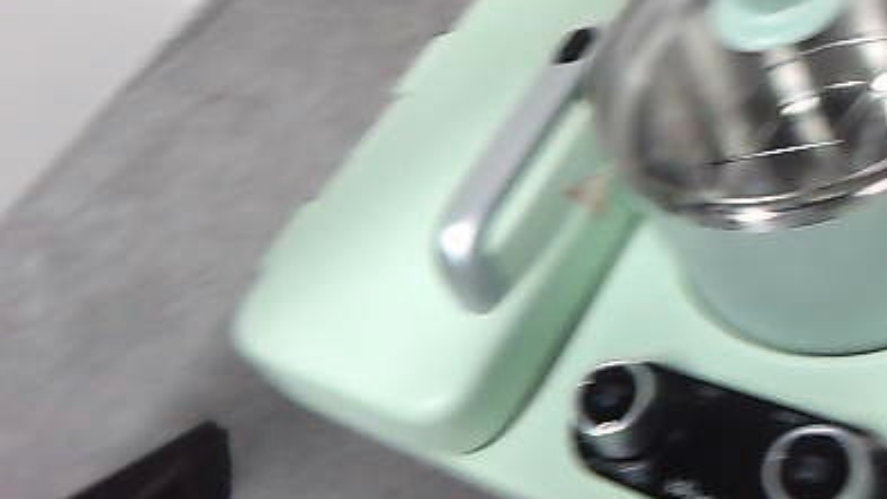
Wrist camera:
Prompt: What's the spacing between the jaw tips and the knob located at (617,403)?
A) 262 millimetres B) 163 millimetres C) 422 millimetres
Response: A)

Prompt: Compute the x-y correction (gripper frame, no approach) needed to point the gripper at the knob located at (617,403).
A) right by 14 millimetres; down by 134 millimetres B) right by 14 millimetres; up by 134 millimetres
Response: A)

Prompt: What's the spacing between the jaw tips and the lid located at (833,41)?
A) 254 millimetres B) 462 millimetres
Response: A)

